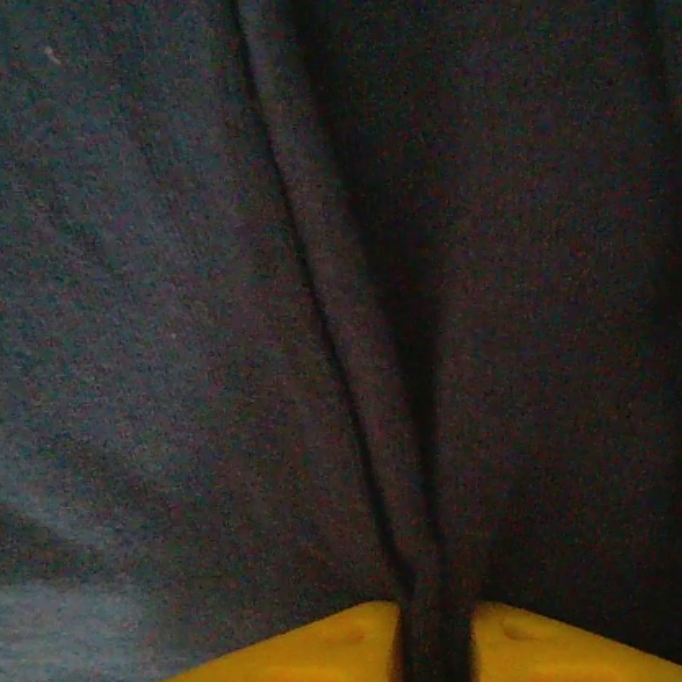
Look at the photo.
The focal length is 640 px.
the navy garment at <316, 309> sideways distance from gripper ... 1.4 cm left.
